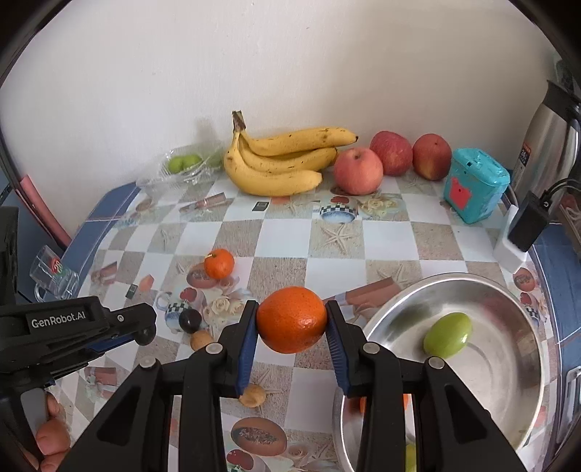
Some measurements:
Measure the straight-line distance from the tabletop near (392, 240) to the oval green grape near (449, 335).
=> 13.5 centimetres.
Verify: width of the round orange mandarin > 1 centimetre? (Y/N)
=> Y.
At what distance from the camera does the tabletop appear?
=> 24.7 centimetres.
